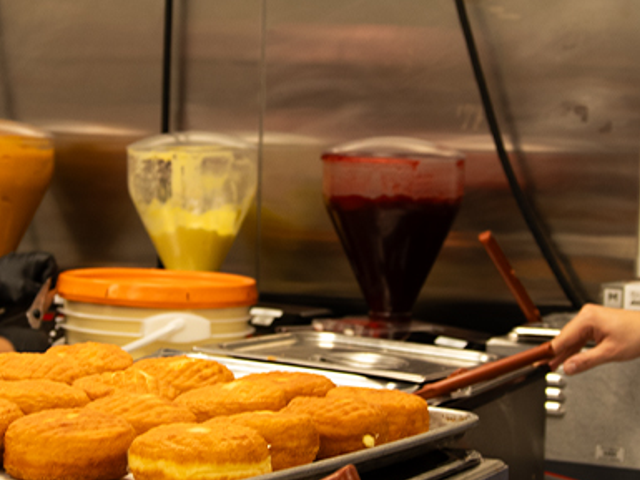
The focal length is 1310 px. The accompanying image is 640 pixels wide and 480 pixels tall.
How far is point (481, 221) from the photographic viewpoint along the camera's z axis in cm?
280

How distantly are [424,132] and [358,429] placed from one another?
69.2 inches

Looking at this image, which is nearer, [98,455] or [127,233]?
[98,455]

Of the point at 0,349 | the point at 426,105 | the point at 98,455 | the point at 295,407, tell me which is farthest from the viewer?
the point at 426,105

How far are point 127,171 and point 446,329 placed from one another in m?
1.03

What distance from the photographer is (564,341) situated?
73.8 inches

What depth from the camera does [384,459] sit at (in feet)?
3.83

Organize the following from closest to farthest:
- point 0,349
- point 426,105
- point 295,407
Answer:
point 295,407, point 0,349, point 426,105

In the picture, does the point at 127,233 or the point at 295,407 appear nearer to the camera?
the point at 295,407

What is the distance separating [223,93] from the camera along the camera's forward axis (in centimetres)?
309

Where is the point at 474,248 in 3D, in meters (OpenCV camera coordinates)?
(0.34, 0.02, 2.83)

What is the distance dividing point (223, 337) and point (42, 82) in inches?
46.1

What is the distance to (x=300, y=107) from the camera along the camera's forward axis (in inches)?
118

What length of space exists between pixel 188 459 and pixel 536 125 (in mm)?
1916

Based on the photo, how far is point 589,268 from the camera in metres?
2.73

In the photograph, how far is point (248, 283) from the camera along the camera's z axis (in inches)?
98.5

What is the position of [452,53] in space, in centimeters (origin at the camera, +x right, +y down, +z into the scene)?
(29, -40, 282)

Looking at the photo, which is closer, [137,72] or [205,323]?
[205,323]

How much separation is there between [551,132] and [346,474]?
189 cm

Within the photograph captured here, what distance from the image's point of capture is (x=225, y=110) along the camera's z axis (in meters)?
3.08

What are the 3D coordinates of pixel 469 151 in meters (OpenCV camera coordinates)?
(0.32, -0.19, 2.81)

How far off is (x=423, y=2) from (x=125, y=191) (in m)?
0.89

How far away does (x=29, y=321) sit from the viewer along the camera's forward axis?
2.73 meters
